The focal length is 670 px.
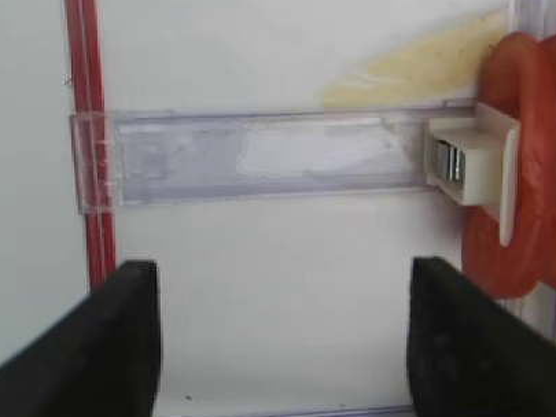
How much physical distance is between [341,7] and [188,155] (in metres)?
0.081

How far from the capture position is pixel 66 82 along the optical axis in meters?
0.246

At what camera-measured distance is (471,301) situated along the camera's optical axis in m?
0.100

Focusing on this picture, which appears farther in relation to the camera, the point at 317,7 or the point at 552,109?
the point at 317,7

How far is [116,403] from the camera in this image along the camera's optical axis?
0.096 metres

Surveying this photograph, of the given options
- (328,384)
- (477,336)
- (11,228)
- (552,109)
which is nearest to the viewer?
(477,336)

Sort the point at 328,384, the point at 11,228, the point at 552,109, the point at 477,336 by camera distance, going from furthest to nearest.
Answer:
the point at 328,384 > the point at 11,228 > the point at 552,109 > the point at 477,336

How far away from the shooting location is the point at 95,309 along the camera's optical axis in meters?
0.099

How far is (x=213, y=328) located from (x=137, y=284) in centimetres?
18.3

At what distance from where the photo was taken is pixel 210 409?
0.978 ft

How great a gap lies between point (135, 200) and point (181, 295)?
0.146ft

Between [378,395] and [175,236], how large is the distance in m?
0.114

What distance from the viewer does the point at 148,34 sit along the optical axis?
0.242m

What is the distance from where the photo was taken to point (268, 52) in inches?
9.76

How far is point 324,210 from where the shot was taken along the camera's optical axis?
27.1 centimetres

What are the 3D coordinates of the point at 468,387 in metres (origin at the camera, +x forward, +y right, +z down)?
(0.091, 0.025, 0.023)

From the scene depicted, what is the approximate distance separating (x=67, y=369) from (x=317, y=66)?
188mm

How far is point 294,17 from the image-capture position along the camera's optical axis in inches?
9.61

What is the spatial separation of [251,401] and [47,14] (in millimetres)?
179

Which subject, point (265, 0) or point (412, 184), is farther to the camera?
point (412, 184)

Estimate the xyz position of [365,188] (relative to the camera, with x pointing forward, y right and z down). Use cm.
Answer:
(26.9, 3.5, -0.8)

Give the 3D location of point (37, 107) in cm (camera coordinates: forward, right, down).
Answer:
(24.8, -8.9, -3.7)

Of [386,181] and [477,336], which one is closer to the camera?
[477,336]
